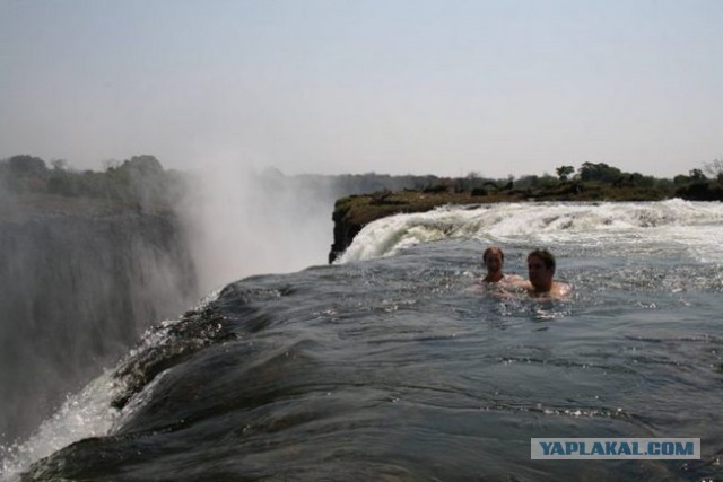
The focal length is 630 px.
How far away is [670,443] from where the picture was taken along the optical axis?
3.60 meters

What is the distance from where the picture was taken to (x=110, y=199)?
7906 centimetres

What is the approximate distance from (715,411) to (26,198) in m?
75.1

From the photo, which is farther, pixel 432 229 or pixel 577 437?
pixel 432 229

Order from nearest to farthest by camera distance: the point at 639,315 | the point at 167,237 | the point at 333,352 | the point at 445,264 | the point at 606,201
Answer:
1. the point at 333,352
2. the point at 639,315
3. the point at 445,264
4. the point at 606,201
5. the point at 167,237

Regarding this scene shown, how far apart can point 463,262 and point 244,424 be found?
9.06m

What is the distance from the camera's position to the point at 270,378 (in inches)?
205

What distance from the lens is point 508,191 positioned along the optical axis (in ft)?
111

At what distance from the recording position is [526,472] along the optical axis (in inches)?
130

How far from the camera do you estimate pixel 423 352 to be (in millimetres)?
5836

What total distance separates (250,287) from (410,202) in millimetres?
18762

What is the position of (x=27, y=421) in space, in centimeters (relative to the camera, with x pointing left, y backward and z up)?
(1021, -1941, -553)

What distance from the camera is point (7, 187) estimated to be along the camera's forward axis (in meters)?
74.8

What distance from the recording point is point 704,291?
8766 millimetres

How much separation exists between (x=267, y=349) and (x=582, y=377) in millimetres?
2935

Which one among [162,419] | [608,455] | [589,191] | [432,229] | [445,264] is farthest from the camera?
[589,191]

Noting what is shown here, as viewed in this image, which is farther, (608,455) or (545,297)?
(545,297)

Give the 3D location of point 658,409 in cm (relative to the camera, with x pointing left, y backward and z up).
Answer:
(-195, -417, -111)

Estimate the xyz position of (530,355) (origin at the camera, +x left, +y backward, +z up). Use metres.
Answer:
(-1.52, -5.71, -1.03)

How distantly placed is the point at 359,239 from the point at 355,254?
127cm

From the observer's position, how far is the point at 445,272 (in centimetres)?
1138

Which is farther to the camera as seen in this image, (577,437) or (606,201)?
(606,201)

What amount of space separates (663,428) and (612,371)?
1.32 metres
